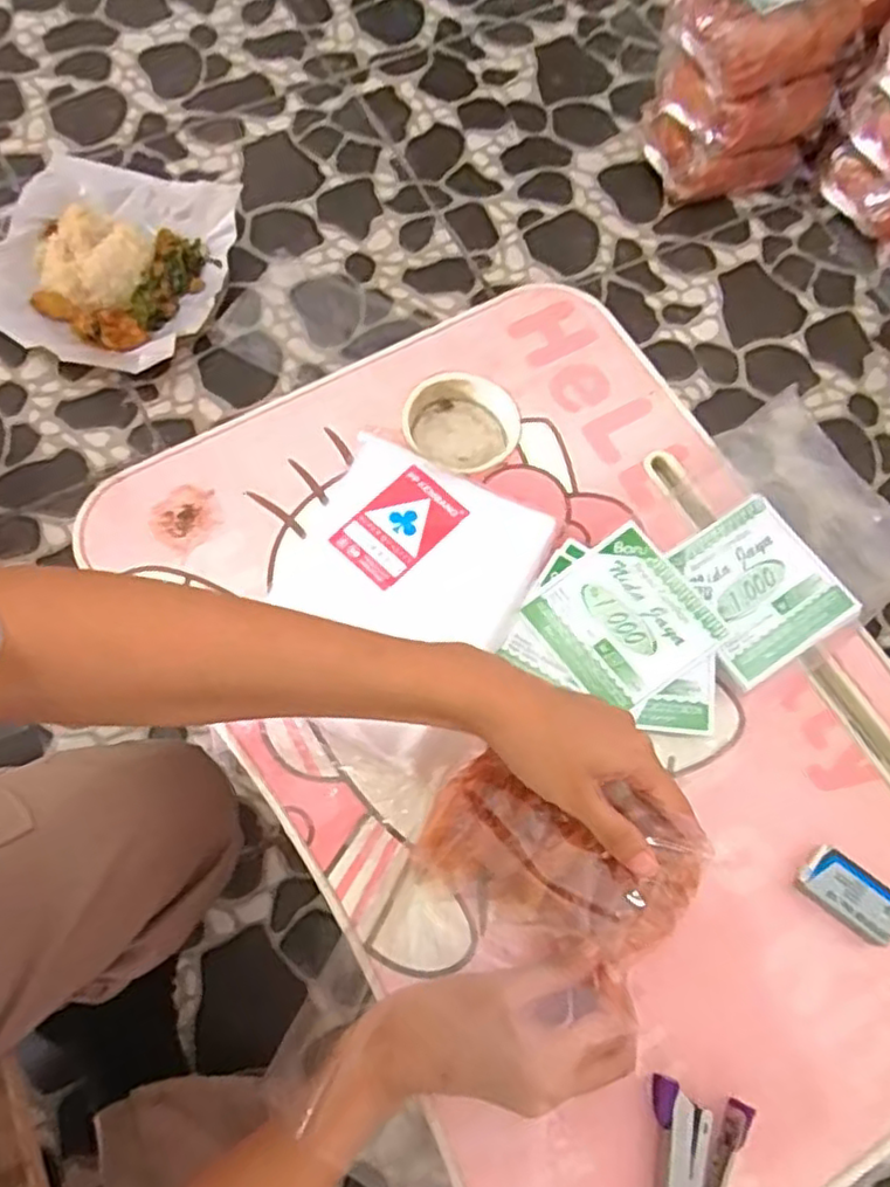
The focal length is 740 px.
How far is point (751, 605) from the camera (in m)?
0.44
